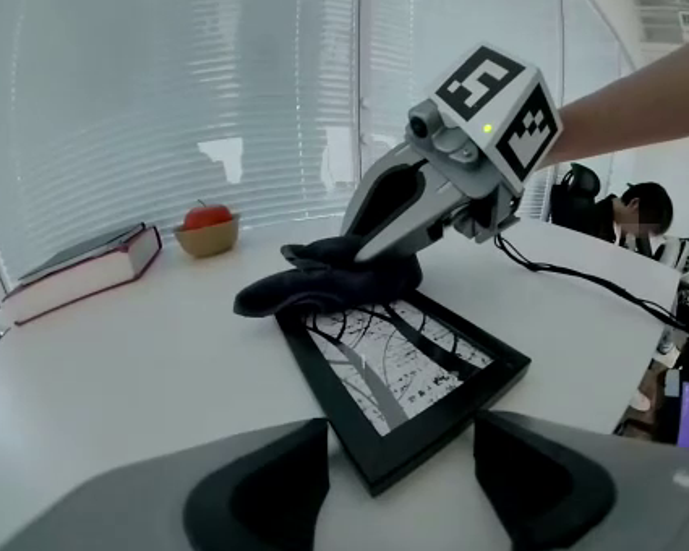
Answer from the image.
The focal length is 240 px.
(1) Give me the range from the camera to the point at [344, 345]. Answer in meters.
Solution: 0.152m
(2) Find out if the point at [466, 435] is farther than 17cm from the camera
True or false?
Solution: False
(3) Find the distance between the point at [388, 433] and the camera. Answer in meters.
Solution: 0.091m
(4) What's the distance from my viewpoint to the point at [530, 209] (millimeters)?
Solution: 1041mm
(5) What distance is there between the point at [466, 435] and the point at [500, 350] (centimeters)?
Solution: 5.9cm
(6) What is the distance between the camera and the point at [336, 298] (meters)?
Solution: 0.188m
